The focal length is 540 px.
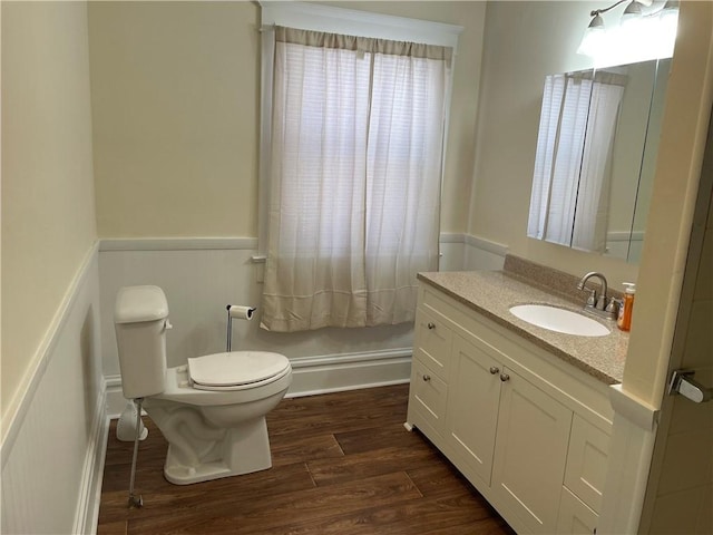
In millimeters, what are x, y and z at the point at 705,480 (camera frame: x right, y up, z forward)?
(772, -472, 1197)

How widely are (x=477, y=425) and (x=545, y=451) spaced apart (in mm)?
409

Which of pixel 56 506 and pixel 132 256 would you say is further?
pixel 132 256

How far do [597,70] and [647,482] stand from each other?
1.73m

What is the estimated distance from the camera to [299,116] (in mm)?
2672

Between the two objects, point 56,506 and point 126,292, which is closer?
point 56,506

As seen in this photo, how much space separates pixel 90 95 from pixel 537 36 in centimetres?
211

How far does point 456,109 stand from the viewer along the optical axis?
10.1 ft

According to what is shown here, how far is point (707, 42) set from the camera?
0.96 meters

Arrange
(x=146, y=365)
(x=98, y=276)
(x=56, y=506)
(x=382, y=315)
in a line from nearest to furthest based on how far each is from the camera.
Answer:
(x=56, y=506)
(x=146, y=365)
(x=98, y=276)
(x=382, y=315)

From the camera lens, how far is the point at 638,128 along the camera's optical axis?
209 centimetres

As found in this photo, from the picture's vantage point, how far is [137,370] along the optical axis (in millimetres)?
2051

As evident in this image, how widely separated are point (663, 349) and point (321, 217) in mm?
1954

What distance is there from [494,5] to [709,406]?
250 centimetres

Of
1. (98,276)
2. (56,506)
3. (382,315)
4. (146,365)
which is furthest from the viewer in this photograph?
(382,315)

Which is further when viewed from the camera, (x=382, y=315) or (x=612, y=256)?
(x=382, y=315)

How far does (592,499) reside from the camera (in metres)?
1.61

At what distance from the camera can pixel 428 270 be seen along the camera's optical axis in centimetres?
308

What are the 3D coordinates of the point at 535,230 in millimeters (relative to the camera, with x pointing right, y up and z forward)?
(867, 181, 2625)

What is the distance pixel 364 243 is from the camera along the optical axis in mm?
2918

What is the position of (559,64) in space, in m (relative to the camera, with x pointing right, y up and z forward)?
(0.94, 0.94, 2.50)

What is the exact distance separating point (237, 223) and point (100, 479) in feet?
4.27

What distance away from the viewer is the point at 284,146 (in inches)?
105
